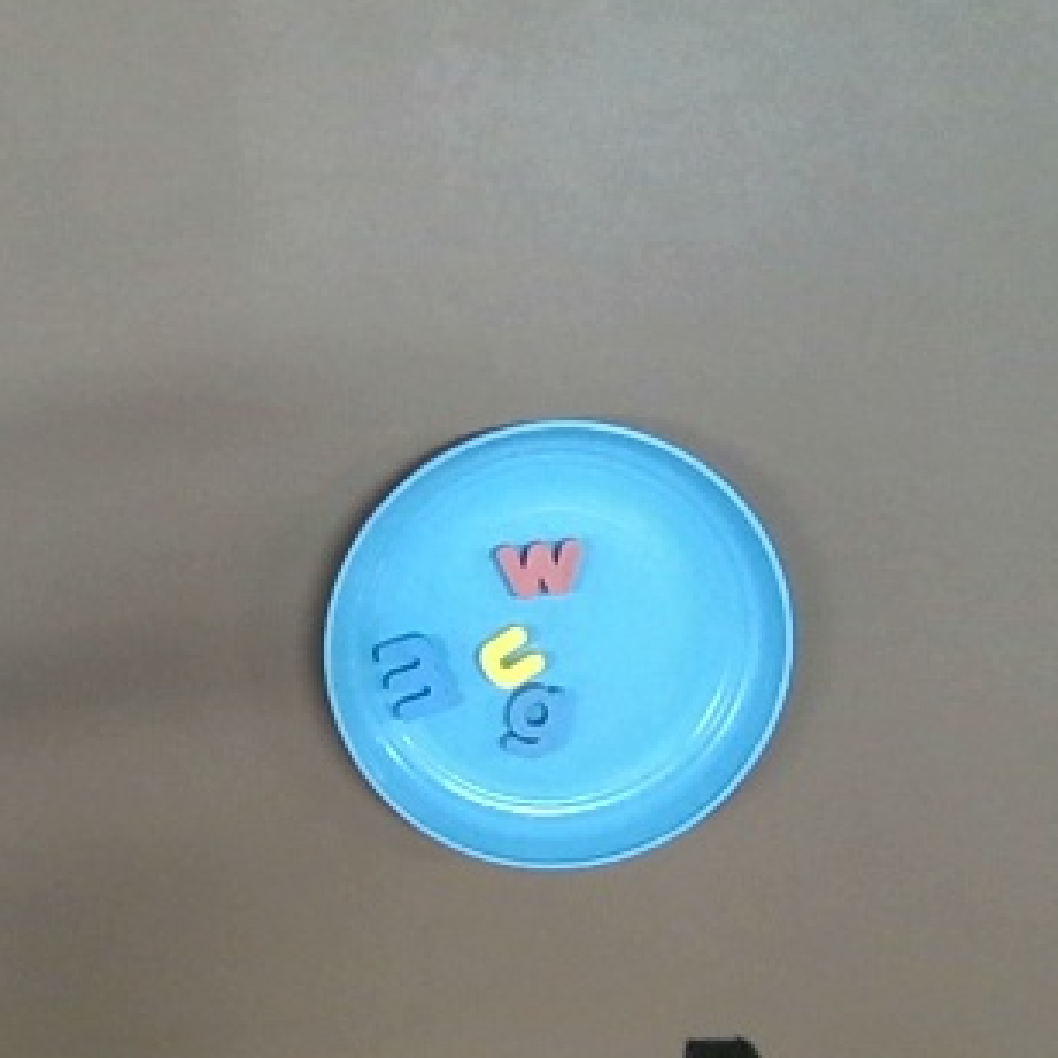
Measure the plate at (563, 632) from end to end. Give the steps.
True size: about 19.8 cm
Endpoints: (325, 644), (790, 644)
Apparent size = 790 - 325 = 465 px
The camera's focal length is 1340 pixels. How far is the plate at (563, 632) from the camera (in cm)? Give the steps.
Distance = focal length * true size / apparent size = 1340 * 19.8 / 465 = 57.1 cm
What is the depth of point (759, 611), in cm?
56.8
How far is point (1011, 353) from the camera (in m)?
0.56
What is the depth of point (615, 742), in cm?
59.0
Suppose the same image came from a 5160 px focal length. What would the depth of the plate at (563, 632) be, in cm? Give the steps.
Distance = focal length * true size / apparent size = 5160 * 19.8 / 465 = 219.7 cm
